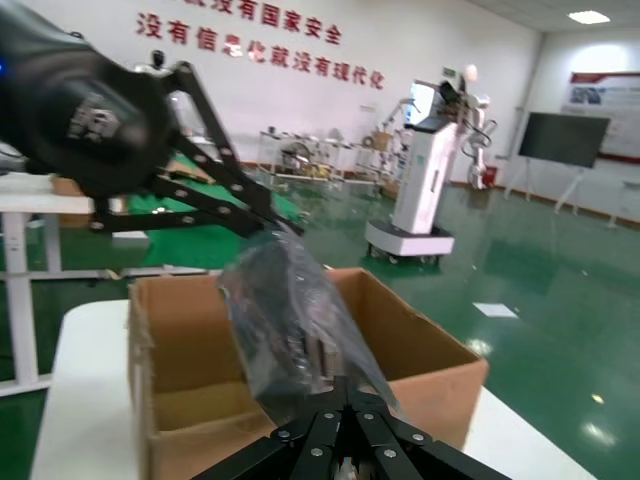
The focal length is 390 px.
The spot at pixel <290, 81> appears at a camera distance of 611 cm.
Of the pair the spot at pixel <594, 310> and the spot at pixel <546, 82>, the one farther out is the spot at pixel <546, 82>.
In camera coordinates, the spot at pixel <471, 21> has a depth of 681 cm.
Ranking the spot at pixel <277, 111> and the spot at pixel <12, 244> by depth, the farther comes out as the spot at pixel <277, 111>.
